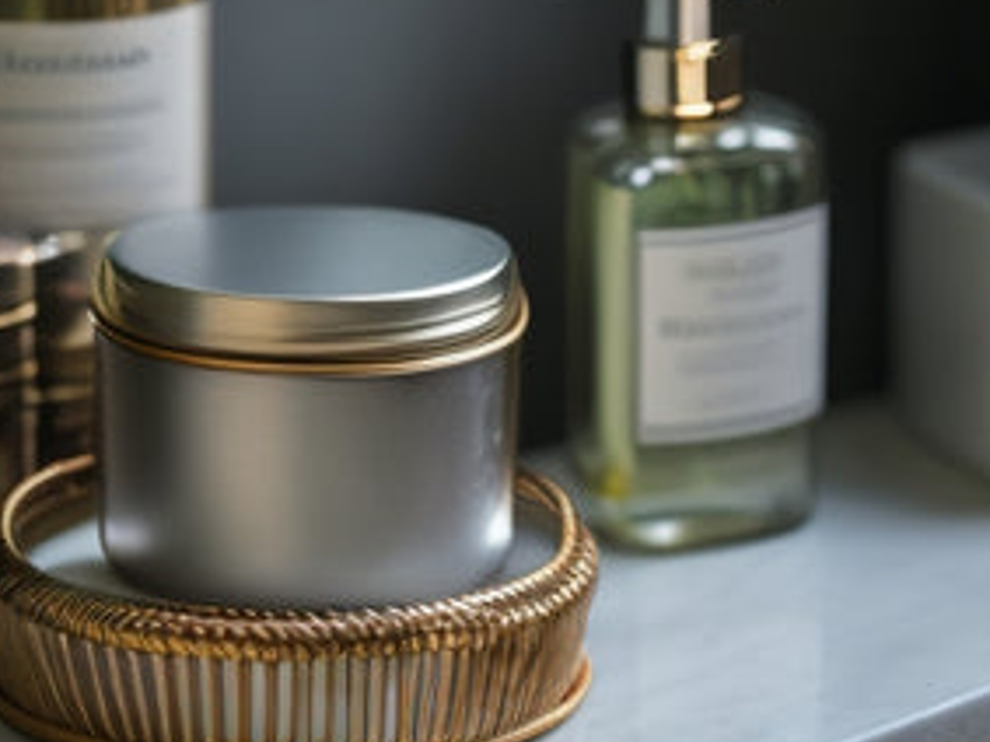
Planning a pinch grasp on the silver lidded jar at column 306, row 407: how wide is it? In centimetres, please.

It measures about 9.9 centimeters.

Longest visible extent of the tin container lid at column 309, row 285? In centimetres, please.

That's around 10.2 centimeters.

Depth of the silver lidded jar at column 306, row 407 from the viewer? In centimetres, please.

112.9 centimeters.

